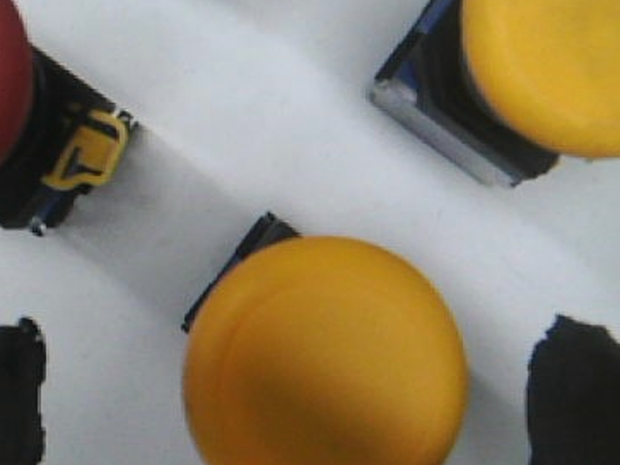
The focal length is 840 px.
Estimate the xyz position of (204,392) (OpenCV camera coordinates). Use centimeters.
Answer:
(-1.4, 2.1, 11.1)

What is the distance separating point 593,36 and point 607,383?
0.05 metres

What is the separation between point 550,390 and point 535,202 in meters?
0.08

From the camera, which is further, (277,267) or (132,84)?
(132,84)

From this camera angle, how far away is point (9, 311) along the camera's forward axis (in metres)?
0.18

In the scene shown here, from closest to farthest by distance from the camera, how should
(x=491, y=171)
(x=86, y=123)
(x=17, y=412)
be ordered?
(x=17, y=412), (x=86, y=123), (x=491, y=171)

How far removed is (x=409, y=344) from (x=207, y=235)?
0.270 ft

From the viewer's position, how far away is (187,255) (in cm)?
18.4

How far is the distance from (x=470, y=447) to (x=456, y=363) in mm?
83

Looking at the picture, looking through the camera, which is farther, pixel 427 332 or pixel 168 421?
pixel 168 421

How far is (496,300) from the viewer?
7.47 inches

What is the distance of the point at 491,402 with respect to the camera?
7.47 inches

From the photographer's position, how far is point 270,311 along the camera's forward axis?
0.11 metres

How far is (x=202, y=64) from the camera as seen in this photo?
7.22 inches

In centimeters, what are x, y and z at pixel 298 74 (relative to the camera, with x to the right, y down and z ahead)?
(-0.3, -3.5, 18.5)

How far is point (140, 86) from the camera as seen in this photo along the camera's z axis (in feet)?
0.60

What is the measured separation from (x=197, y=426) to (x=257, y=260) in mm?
23

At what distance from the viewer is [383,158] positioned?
0.19 m

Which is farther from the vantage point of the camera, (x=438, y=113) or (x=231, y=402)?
(x=438, y=113)

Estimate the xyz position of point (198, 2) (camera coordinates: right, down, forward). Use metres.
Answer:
(-0.025, -0.051, 0.183)

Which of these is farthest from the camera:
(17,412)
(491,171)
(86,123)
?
(491,171)

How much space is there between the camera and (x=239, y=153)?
184 mm
